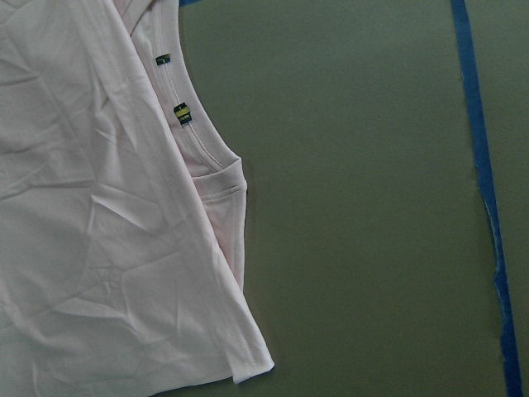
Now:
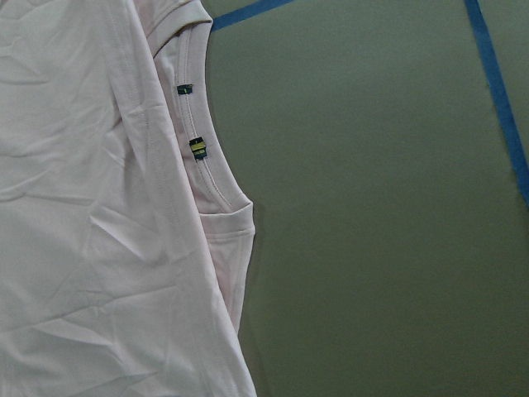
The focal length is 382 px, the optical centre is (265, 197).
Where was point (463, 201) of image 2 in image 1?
[421, 193]
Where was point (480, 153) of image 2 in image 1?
[445, 147]
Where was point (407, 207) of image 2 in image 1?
[367, 193]
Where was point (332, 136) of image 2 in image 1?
[302, 117]
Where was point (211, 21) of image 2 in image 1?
out of view
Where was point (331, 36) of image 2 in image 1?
[312, 16]
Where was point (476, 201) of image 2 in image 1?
[434, 195]
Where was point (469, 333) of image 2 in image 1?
[411, 324]
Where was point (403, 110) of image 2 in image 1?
[374, 97]
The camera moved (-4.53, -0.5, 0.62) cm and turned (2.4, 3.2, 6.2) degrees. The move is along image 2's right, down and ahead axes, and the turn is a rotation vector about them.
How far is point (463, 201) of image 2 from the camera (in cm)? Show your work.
Same point in image 1: (421, 193)
Lens distortion: small
Without the rotation = (421, 193) rotated by (-2.4, -3.2, -6.2) degrees = (396, 194)
Shift in x = 396 - 463 = -67 px
Pixels from centre = 396 - 265 = 131 px
Depth = (focal length * move right - pixels from centre * move ahead) / shift = (382 * (-4.53) - 131 * 0.62) / (-67) = (-1730.46 - 81.22) / (-67) = -1811.68 / (-67) = 27.0 cm
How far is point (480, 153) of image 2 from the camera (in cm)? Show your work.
Same point in image 1: (445, 147)
Lens distortion: small
Without the rotation = (445, 147) rotated by (-2.4, -3.2, -6.2) degrees = (413, 147)
Shift in x = 413 - 480 = -67 px
Pixels from centre = 413 - 265 = 148 px
Depth = (focal length * move right - pixels from centre * move ahead) / shift = (382 * (-4.53) - 148 * 0.62) / (-67) = (-1730.46 - 91.76) / (-67) = -1822.22 / (-67) = 27.2 cm
